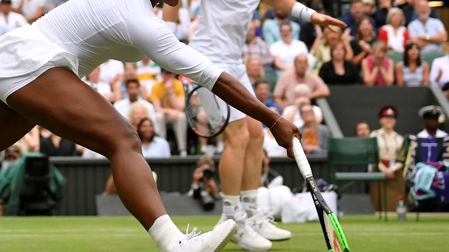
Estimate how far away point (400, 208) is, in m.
14.273
